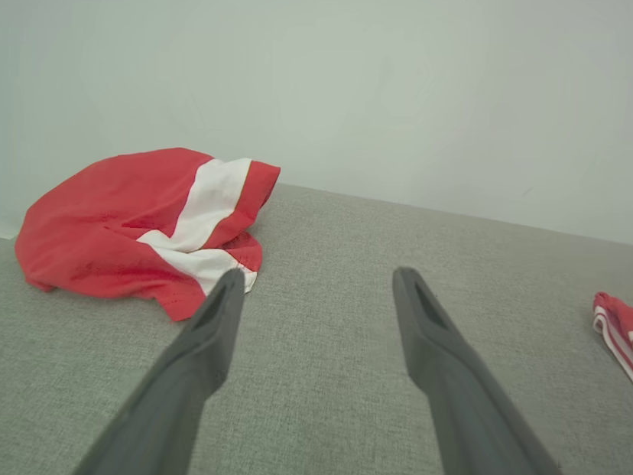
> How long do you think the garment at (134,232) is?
Roughly 19 cm
